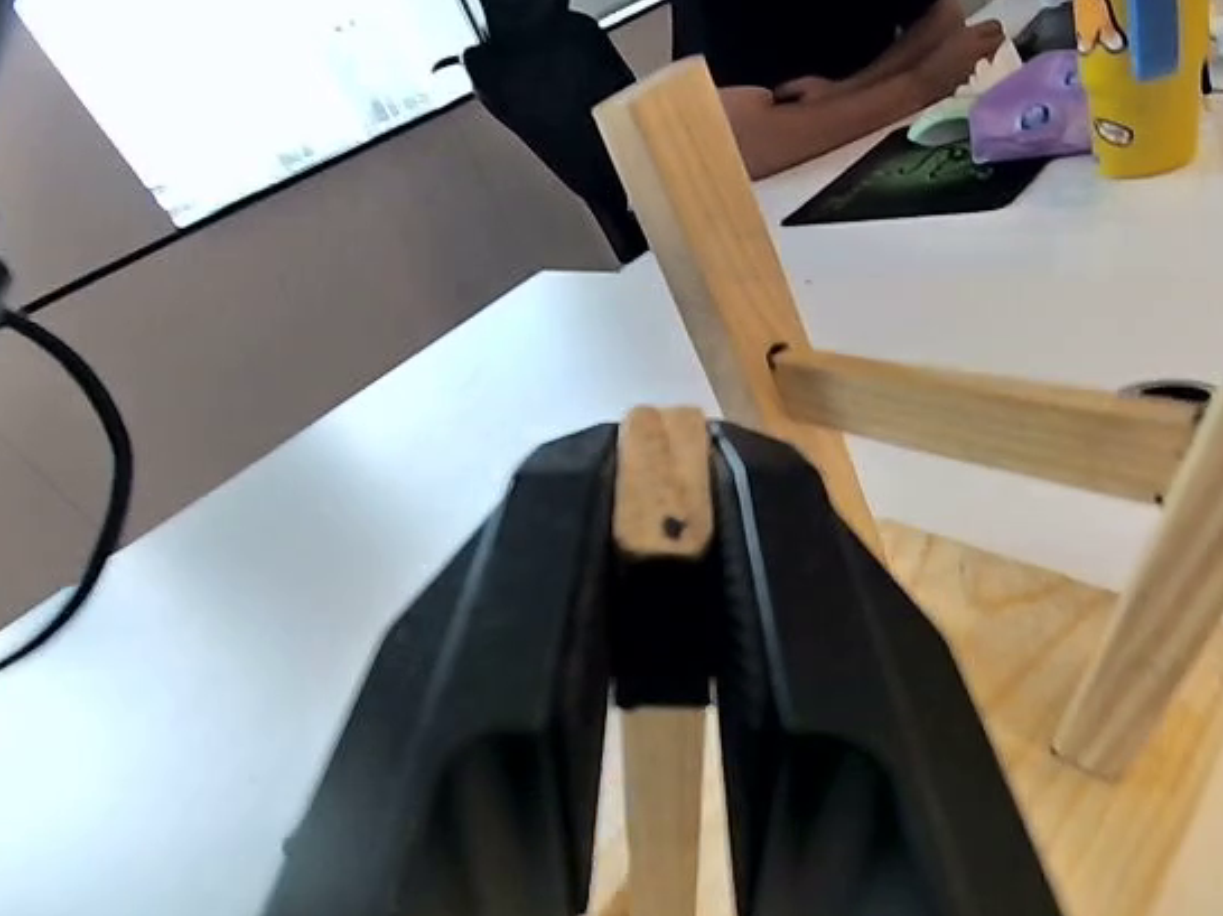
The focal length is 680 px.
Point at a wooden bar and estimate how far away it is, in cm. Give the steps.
Pixel: (910, 399)
Edge pixels: (975, 463), (988, 376)
Span in pixels = sqrt((988 - 975)^2 + (463 - 376)^2) = 88 px
Physical span: about 2.4 cm
Depth = focal length * physical span / span in pixels = 680 * 2.4 / 88 = 18.5 cm
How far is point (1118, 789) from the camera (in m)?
0.193
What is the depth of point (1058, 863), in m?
0.185
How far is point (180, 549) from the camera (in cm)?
62.3
